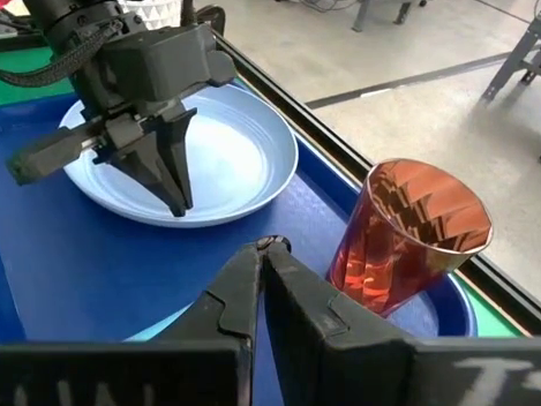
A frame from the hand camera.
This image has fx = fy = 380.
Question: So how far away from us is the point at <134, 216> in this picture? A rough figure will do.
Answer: roughly 0.32 m

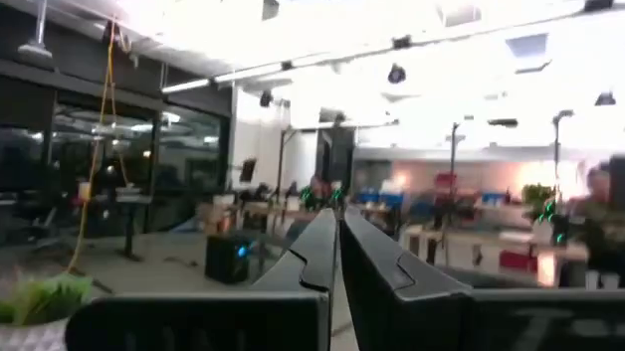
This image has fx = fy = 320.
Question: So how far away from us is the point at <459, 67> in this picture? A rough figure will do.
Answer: roughly 3.71 m

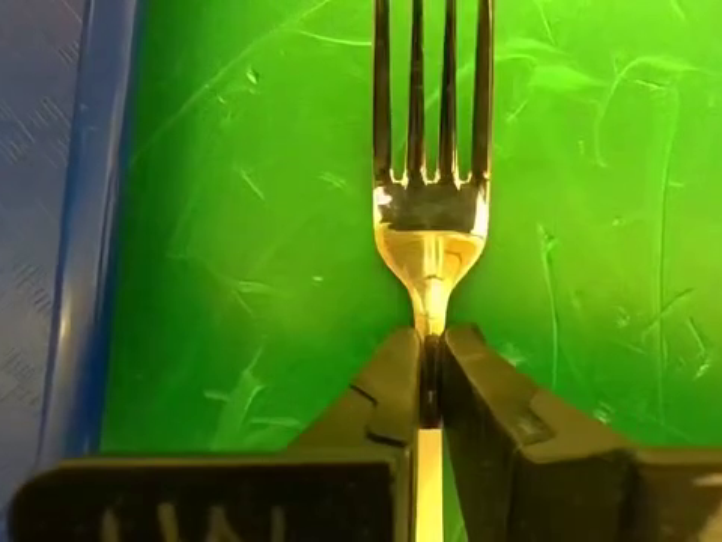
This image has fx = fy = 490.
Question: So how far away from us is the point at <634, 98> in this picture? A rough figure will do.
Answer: roughly 0.10 m

